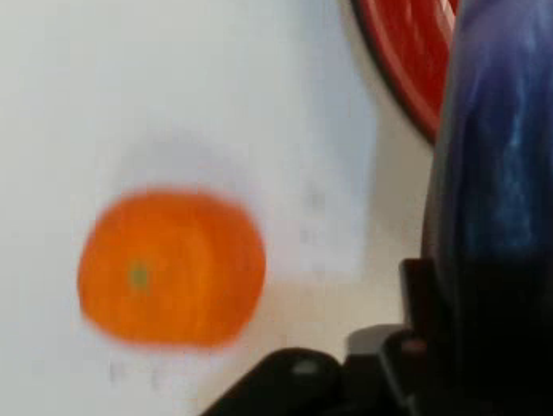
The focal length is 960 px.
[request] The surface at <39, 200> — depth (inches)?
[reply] 15.2 inches
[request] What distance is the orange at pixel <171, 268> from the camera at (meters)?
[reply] 0.320 meters
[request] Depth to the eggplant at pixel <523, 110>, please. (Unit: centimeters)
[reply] 15.1 centimeters
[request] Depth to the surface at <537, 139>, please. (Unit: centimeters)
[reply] 15.1 centimeters
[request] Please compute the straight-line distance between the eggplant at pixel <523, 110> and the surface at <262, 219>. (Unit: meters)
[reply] 0.219 meters
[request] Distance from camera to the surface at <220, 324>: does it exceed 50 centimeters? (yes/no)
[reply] no
